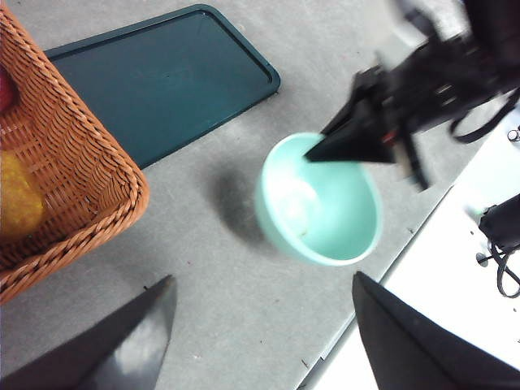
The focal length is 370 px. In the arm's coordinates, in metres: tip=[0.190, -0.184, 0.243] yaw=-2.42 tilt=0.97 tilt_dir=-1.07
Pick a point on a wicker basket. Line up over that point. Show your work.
Wicker basket: at (94, 188)
Spot straight below the gripper: (185, 374)
Error right in the picture ~ -0.098 m
Error up in the picture ~ 0.137 m
Picture right, in the arm's axes = (cos(yaw), sin(yaw)) = (cos(-2.42), sin(-2.42)) = (-0.751, -0.661)
Picture up, in the arm's axes = (-sin(yaw), cos(yaw)) = (0.661, -0.751)
Move = error right * picture right + error up * picture up = -0.098 * (-0.751, -0.661) + 0.137 * (0.661, -0.751) = (0.164, -0.038) m
New position = tip + move = (0.190, -0.184) + (0.164, -0.038) = (0.354, -0.222) m
Distance to move = sqrt(0.164**2 + (-0.038)**2) = 0.168 m
Lined up before the move (within 0.02 m)? 0.168 >= 0.02, so no
